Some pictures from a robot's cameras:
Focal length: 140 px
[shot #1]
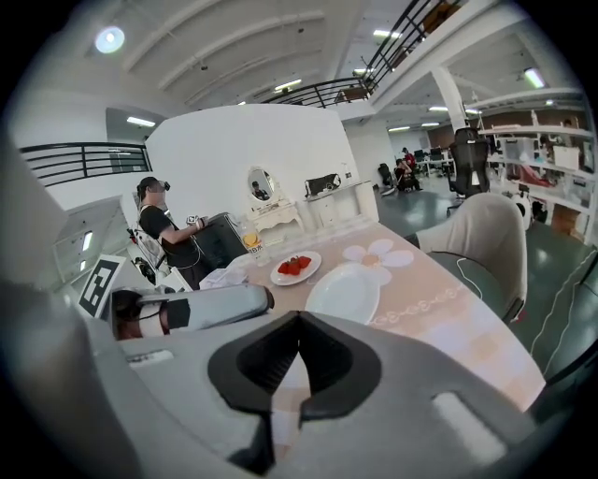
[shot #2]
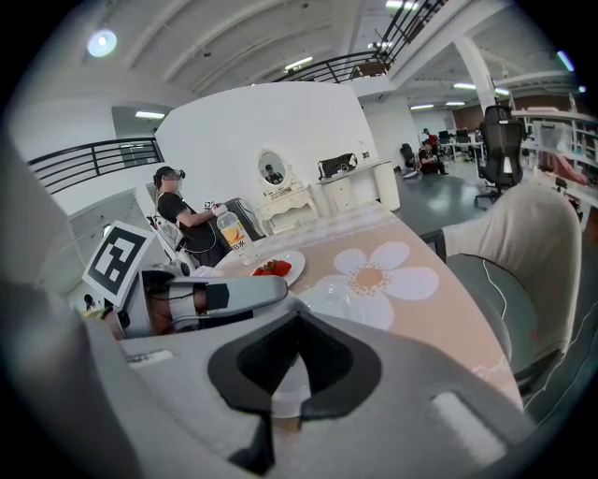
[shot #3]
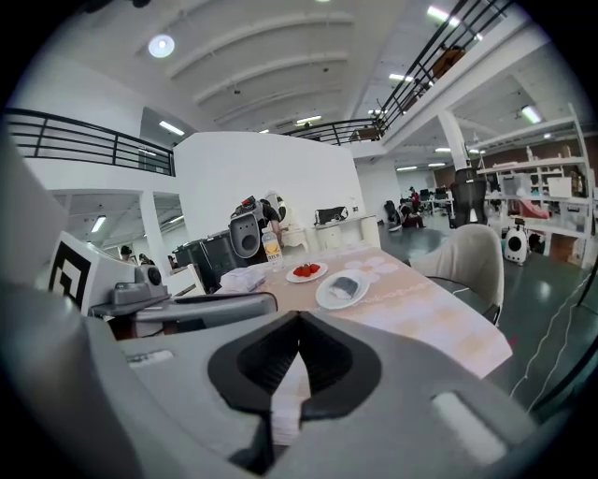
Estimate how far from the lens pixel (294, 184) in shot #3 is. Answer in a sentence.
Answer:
Its depth is about 8.1 ft.
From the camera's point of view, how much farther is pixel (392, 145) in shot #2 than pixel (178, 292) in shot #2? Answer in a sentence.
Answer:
Pixel (392, 145) in shot #2 is 10.9 ft farther back.
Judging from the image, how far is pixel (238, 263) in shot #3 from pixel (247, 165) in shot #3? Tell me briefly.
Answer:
Estimated: 6.0 ft.
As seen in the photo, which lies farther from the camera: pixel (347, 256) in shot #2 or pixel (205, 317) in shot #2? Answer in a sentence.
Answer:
I'd go with pixel (347, 256) in shot #2.
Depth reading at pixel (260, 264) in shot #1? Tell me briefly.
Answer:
Close to 1.6 ft.
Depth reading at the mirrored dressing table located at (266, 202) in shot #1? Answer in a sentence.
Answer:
The camera is 7.8 ft from the mirrored dressing table located at (266, 202) in shot #1.
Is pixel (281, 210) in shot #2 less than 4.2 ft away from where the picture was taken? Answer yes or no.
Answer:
No.
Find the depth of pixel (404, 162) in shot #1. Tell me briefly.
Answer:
About 10.7 ft from the camera.
